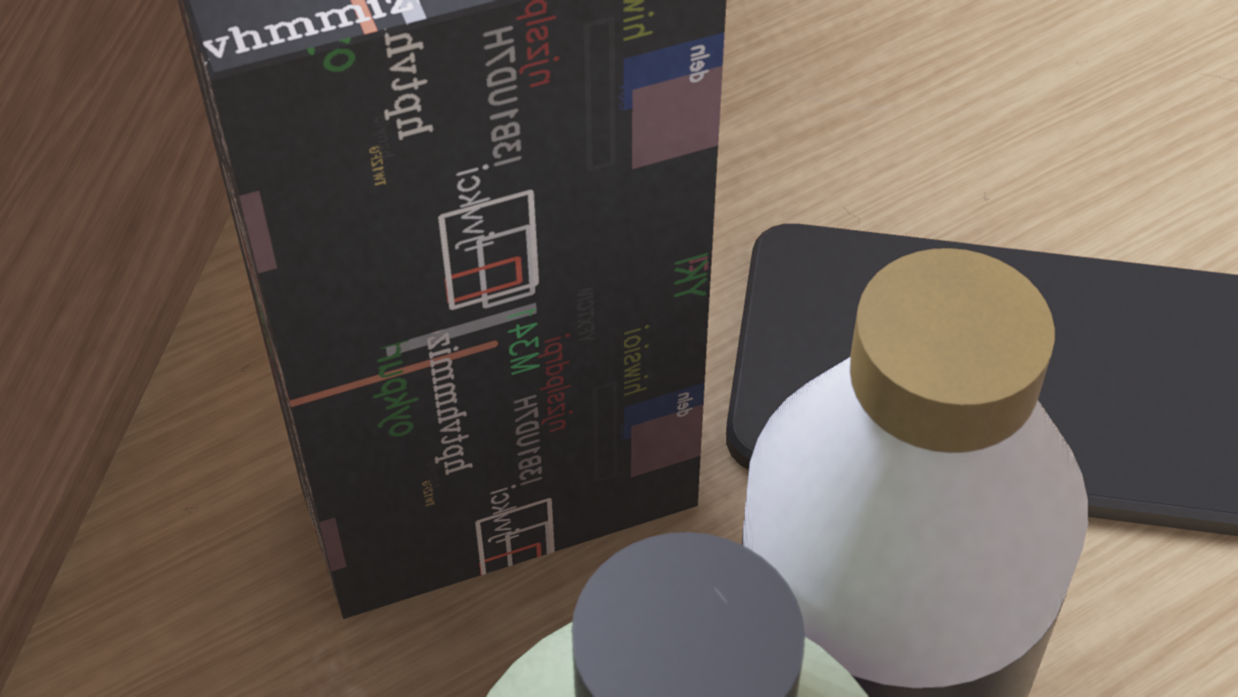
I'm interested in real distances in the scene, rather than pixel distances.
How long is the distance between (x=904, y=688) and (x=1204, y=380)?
0.179 m

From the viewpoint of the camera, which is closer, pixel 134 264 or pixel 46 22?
pixel 134 264

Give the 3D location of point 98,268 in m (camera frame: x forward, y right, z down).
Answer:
(0.481, -0.131, -0.020)

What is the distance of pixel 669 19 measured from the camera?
1.065 feet

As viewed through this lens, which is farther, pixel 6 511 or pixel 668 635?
pixel 6 511

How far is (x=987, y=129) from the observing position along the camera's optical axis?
0.531 metres

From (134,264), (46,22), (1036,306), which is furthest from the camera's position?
(46,22)

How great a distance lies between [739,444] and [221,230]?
15.4 centimetres

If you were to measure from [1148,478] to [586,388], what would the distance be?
143 millimetres

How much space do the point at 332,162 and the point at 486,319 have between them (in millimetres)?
60

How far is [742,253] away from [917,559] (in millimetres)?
208

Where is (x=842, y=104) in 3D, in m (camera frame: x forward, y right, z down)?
(0.536, 0.063, -0.068)

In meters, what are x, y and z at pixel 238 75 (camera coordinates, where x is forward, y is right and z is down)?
(0.300, -0.060, -0.043)

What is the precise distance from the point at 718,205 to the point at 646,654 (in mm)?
283

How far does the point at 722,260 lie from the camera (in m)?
0.503

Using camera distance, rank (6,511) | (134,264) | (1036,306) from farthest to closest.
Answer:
(134,264) → (6,511) → (1036,306)

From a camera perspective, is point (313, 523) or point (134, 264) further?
point (134, 264)

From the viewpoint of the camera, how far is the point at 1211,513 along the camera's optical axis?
447 millimetres

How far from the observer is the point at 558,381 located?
0.396 m

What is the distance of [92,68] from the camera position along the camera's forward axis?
0.523 meters

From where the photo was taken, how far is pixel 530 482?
422 millimetres

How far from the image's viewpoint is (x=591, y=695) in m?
0.241

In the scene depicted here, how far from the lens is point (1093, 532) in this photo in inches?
17.82
